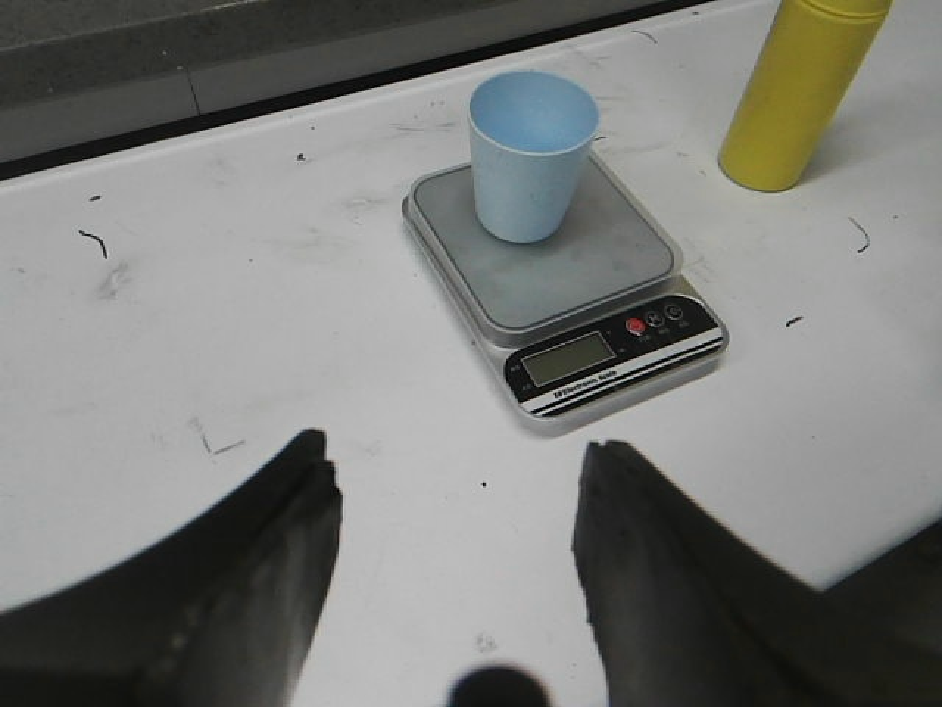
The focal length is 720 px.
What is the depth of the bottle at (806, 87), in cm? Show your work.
Physical size: about 6.0 cm
Edge pixels: (757, 63), (837, 103)
Apparent size = sqrt((837 - 757)^2 + (103 - 63)^2) = 89 px
Distance from the camera = focal length * physical size / apparent size = 720 * 6.0 / 89 = 48.5 cm
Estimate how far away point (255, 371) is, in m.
0.435
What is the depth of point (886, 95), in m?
0.645
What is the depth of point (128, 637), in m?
0.064
